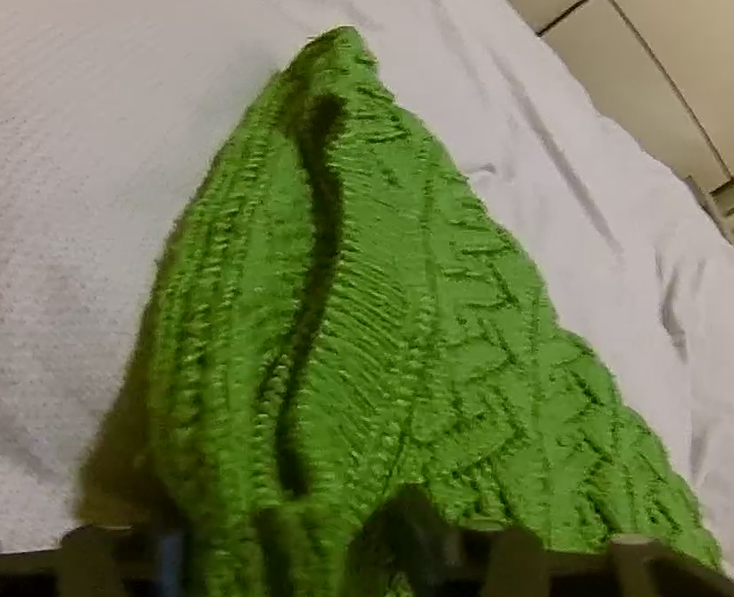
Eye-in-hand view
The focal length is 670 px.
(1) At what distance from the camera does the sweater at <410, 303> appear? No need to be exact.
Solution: From the viewpoint of this photo, the sweater at <410, 303> is 19cm away.
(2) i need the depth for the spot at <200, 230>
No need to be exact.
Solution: The picture puts the spot at <200, 230> at a depth of 16cm.
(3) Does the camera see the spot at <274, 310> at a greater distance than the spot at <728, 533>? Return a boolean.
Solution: False
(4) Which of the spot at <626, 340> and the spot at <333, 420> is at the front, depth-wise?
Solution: Between the spot at <626, 340> and the spot at <333, 420>, the lens is nearest to the spot at <333, 420>.
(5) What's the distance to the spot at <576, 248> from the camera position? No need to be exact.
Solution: As far as I can tell, the spot at <576, 248> is 49cm from the camera.
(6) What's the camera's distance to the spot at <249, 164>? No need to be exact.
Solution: Looking through the camera, the spot at <249, 164> is about 19cm away.
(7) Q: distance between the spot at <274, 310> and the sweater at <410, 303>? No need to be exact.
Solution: The straight-line distance between the spot at <274, 310> and the sweater at <410, 303> is 5cm.
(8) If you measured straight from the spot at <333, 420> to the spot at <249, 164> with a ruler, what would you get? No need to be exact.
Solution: The distance separating the spot at <333, 420> and the spot at <249, 164> is roughly 8cm.
